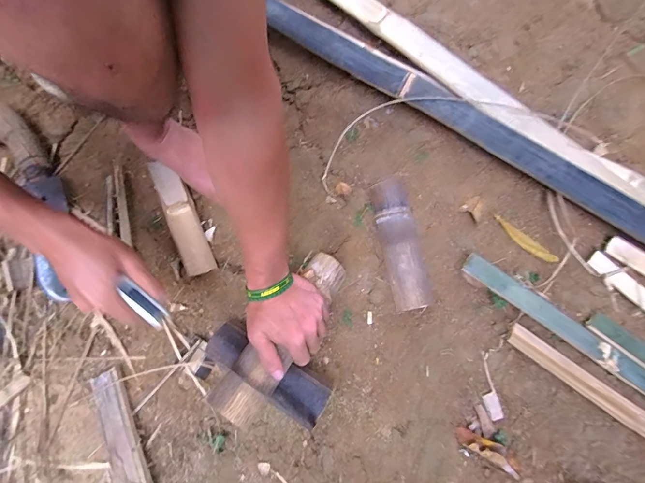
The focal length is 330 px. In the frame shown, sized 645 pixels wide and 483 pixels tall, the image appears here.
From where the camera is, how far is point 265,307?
0.419 m

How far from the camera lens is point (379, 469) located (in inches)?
17.69

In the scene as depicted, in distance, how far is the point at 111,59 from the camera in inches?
7.03

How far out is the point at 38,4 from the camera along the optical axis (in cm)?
14.4

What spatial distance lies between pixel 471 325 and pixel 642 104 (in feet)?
1.576

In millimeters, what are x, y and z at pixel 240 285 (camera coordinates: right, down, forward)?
(-133, 71, 537)

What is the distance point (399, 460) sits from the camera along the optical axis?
1.484ft

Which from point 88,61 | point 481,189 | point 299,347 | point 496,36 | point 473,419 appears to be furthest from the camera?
point 496,36

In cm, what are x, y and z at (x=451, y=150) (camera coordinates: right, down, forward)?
(22.6, -16.0, 58.0)

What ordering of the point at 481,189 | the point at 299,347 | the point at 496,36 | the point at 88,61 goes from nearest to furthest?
1. the point at 88,61
2. the point at 299,347
3. the point at 481,189
4. the point at 496,36

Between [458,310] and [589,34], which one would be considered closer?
[458,310]

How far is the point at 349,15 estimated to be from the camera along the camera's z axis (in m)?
0.616

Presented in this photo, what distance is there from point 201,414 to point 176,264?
0.232m

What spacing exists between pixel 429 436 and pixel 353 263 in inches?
10.45

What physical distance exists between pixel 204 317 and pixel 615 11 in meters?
0.896

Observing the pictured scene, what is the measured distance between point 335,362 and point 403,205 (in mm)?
267

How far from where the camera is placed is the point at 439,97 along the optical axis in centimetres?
54.2

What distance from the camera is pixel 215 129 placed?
27.4 cm

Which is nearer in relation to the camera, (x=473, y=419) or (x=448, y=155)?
(x=473, y=419)

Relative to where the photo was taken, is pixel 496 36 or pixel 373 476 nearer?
pixel 373 476

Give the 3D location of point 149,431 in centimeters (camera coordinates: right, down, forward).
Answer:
(-25.2, 27.8, 48.3)

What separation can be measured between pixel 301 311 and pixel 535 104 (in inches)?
20.97

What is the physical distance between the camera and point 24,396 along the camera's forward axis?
0.484m
